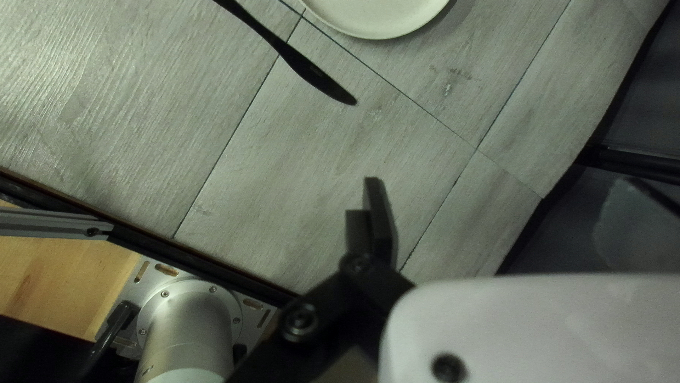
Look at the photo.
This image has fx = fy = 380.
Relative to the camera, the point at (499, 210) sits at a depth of 595 mm.
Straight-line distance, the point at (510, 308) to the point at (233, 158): 422 mm.
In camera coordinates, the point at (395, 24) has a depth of 471 mm.
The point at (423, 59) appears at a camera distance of 500 mm.
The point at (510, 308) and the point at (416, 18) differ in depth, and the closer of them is the point at (510, 308).
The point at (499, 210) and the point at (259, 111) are 396 mm apart.
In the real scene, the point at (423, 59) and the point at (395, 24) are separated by 60 mm, point to point.
